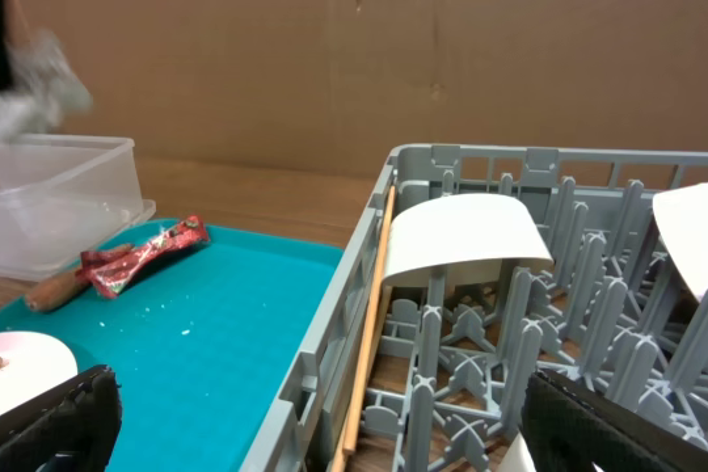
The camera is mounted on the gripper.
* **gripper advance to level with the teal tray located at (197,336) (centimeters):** 22.3
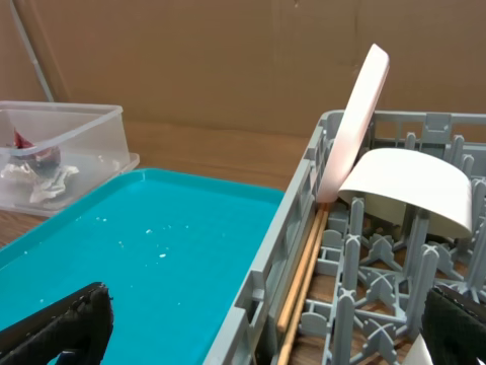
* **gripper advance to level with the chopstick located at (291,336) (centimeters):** 9.9
